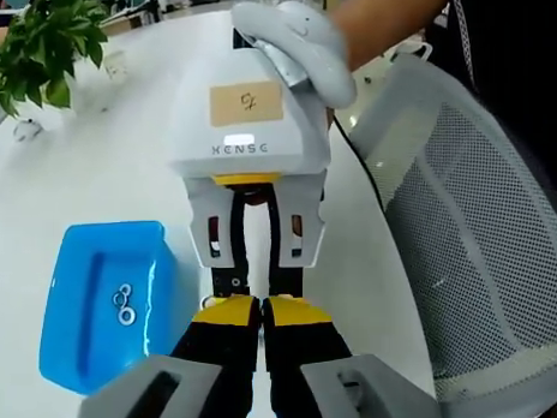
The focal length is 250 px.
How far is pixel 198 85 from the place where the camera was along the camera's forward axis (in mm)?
83

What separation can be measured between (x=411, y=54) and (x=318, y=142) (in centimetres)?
28.6

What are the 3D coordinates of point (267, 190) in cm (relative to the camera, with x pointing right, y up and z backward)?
(-0.7, 1.1, -15.5)

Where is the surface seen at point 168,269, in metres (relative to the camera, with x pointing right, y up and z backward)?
(-0.104, -0.060, -0.222)

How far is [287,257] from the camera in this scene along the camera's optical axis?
15.6cm

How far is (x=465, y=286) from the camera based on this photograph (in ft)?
0.671

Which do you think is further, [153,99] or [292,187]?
[153,99]

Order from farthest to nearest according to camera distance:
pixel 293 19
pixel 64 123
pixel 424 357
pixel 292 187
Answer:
pixel 64 123
pixel 424 357
pixel 292 187
pixel 293 19

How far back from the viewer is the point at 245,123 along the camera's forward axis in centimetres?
8.1

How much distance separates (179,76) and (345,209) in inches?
20.17

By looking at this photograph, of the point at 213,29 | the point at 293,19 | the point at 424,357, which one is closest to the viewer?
the point at 293,19

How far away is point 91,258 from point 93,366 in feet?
0.411

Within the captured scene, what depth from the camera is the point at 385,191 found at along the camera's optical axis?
37.7 centimetres

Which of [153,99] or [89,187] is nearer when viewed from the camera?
[89,187]

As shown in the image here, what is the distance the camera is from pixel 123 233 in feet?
0.700

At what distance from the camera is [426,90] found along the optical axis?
10.08 inches

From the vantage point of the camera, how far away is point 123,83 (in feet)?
1.740

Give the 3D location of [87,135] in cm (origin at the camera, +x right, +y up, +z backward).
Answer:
(-38.5, 14.0, -38.7)

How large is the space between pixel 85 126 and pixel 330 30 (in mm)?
555

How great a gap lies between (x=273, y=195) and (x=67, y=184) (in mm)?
372

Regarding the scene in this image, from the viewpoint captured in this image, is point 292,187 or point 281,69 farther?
point 292,187

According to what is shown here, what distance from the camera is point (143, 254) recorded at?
0.785ft

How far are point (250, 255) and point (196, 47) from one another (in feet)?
2.449
